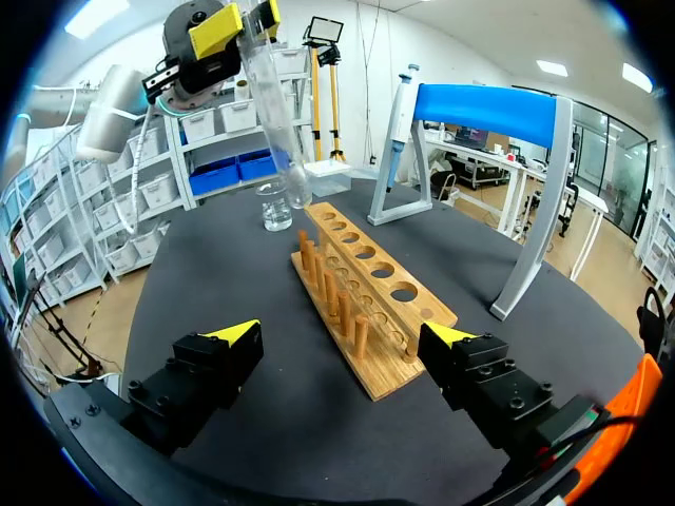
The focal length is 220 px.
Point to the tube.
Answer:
(274,95)

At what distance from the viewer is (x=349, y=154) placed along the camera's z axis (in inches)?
97.56

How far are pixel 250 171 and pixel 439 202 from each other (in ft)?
4.97

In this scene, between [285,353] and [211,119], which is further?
[211,119]

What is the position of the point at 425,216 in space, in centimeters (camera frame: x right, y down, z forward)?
(17.9, -6.2, 44.9)

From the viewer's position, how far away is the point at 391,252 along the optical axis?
0.35 meters

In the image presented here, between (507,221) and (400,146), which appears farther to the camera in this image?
(507,221)

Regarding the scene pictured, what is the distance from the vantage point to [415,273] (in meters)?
0.30

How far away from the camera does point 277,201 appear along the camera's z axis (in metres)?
0.40

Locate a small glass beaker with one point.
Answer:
(276,210)

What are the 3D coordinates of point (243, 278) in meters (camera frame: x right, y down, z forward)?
(-0.151, 0.051, 0.316)

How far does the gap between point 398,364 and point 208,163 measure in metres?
2.34

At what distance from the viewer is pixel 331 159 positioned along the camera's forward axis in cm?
64.2

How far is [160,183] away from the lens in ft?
4.22

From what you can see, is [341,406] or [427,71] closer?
[341,406]

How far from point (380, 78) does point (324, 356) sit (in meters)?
2.93

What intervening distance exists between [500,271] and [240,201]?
0.65 metres

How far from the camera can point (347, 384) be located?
0.18 m

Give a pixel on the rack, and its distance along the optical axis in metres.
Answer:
(370,280), 0.178 metres

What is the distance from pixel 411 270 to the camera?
0.31 m
